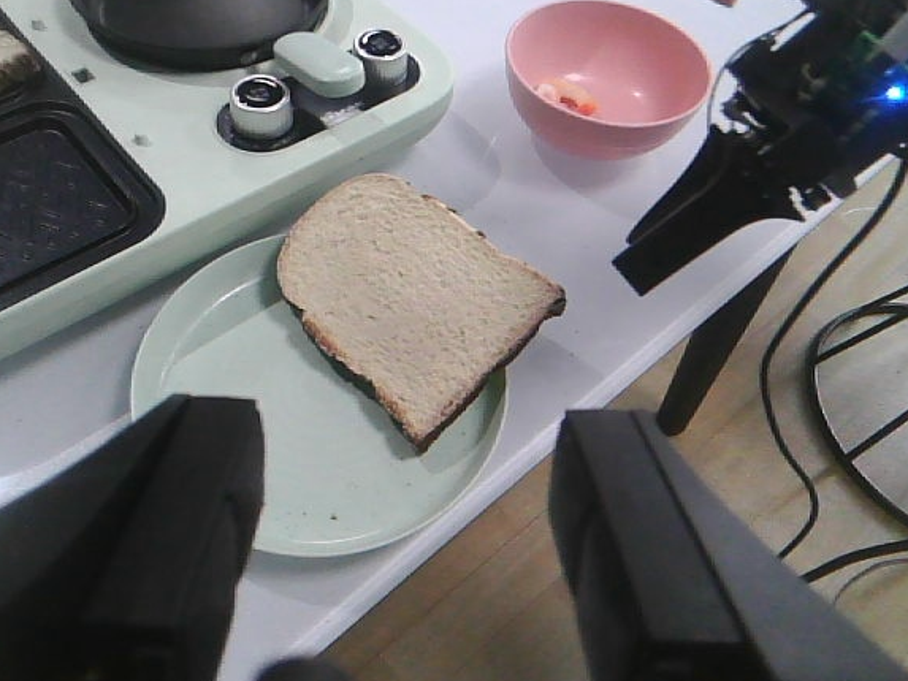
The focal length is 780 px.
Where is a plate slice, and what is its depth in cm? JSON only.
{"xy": [349, 486], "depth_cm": 37.2}
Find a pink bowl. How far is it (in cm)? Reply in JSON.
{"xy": [645, 75], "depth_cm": 54.6}
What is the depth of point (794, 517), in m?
1.221
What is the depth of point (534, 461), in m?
0.396
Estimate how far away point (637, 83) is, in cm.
54.9
